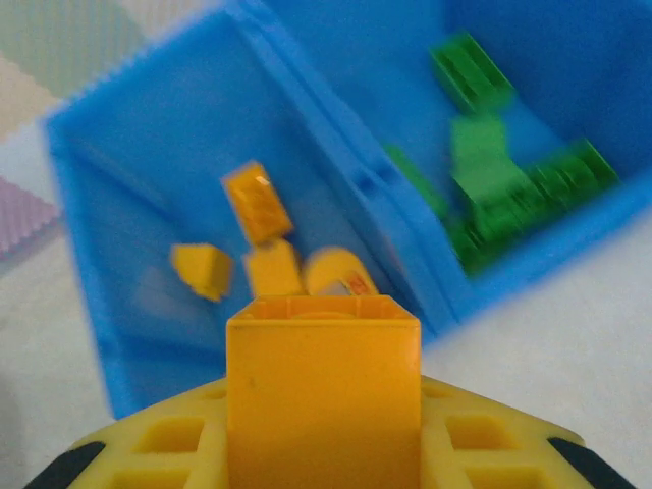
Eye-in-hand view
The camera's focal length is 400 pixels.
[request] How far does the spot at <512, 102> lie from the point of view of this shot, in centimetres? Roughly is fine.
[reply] Estimated at 28cm.
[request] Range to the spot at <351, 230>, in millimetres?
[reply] It's 290mm away.
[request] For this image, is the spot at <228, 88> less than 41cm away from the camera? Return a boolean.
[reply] True
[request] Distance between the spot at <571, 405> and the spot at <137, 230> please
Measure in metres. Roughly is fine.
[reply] Close to 0.29m.
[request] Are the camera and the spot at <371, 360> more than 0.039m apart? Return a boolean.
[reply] True
